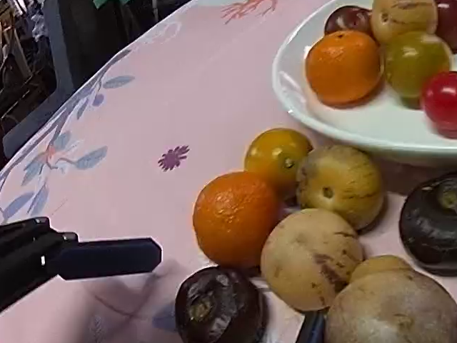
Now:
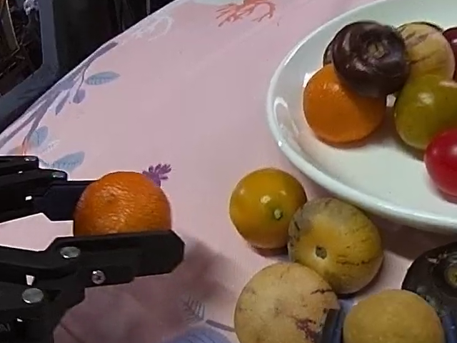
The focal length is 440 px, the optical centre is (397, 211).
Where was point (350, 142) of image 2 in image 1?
[350, 102]
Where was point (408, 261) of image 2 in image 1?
[406, 196]
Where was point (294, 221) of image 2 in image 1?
[301, 167]
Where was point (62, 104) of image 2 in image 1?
[82, 109]
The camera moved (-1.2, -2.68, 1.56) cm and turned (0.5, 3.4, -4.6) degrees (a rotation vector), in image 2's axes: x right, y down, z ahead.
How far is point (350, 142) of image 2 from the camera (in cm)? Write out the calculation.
In image 1: (350, 102)
Lens distortion: small
With the camera's turn undone = (350, 102) rotated by (-0.5, -3.4, 4.6) degrees = (332, 101)
Disparity in y = 101 - 142 = -41 px
Pixels from centre = 101 - 211 = -110 px
Depth = (focal length × move down - pixels from centre × move ahead) / disparity = (440 × (-2.68) - (-110) × 1.56) / (-41) = (-1179.2 - (-171.6)) / (-41) = -1007.6 / (-41) = 24.6 cm
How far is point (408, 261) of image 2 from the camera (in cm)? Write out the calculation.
In image 1: (406, 196)
Lens distortion: small
With the camera's turn undone = (406, 196) rotated by (-0.5, -3.4, 4.6) degrees = (381, 200)
Disparity in y = 200 - 261 = -61 px
Pixels from centre = 200 - 211 = -11 px
Depth = (focal length × move down - pixels from centre × move ahead) / disparity = (440 × (-2.68) - (-11) × 1.56) / (-61) = (-1179.2 - (-17.16)) / (-61) = -1162.04 / (-61) = 19.0 cm
